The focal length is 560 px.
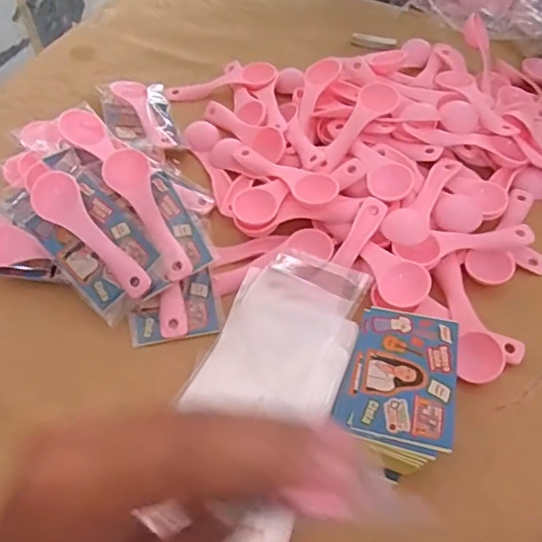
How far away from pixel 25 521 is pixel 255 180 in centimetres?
34.1

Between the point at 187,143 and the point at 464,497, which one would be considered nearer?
the point at 464,497

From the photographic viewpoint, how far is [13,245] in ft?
1.419

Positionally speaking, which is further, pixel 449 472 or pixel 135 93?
pixel 135 93

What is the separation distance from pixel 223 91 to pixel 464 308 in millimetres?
324

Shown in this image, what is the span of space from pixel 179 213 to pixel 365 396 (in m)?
0.197

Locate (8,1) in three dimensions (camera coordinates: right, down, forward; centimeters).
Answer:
(-52.7, -54.1, 112.1)

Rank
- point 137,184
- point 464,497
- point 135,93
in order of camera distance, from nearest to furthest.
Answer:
point 464,497, point 137,184, point 135,93

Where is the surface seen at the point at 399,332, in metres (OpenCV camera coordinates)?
(0.087, 0.042, 0.379)

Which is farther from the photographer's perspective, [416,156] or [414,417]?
[416,156]

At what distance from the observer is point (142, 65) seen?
611mm

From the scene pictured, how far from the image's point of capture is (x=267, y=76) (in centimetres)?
56.3

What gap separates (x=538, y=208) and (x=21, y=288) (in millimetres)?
428

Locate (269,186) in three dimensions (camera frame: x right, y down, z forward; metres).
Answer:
(-0.001, -0.069, 0.457)

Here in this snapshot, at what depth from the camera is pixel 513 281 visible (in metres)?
0.435

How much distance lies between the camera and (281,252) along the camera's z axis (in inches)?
17.22

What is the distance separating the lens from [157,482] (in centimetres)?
17.5

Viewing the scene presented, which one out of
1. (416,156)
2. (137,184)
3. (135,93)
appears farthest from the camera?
(135,93)

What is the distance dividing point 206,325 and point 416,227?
0.177 meters

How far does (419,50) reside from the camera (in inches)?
23.29

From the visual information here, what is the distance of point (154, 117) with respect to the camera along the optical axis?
541 millimetres

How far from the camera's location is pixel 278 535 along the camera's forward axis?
1.024 ft

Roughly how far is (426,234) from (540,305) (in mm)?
102
